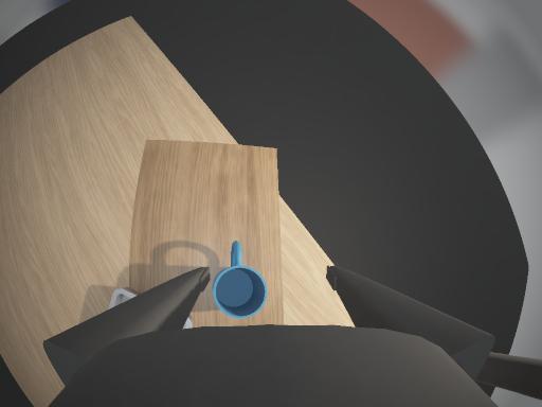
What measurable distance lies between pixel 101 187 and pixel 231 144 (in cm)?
26.0

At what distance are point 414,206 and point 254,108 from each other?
1.559 meters

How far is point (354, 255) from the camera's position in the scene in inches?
56.28

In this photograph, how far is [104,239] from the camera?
12.19 inches

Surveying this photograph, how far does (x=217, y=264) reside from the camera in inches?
13.88

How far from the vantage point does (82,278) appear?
278 mm

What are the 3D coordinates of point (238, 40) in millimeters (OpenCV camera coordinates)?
(-307, -1547, 1782)

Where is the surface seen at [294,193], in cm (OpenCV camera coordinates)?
(15.1, -6.4, 144.5)

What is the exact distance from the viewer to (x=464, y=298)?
1.648m

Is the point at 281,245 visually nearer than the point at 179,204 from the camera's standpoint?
No

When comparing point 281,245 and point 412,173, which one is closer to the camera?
point 281,245

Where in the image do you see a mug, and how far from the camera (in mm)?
(239, 287), 347 mm

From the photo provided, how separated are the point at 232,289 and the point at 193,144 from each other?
26.7 centimetres

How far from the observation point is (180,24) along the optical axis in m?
1.689

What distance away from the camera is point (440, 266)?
1.646 metres

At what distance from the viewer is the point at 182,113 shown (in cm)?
41.4

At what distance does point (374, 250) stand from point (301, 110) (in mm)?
1184
